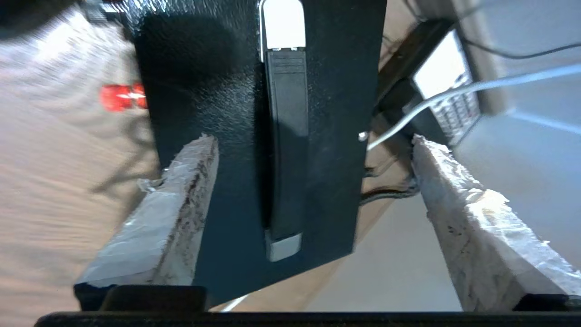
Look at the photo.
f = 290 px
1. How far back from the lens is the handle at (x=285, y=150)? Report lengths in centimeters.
About 20.8 centimetres.
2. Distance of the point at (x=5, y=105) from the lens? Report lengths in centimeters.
Looks like 25.0 centimetres.
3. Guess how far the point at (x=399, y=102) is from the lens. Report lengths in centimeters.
The point at (x=399, y=102) sits about 37.1 centimetres away.
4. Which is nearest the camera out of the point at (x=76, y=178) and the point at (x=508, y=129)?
Pretty sure it's the point at (x=76, y=178).
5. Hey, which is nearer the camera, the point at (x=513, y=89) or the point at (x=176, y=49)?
Closer: the point at (x=176, y=49)
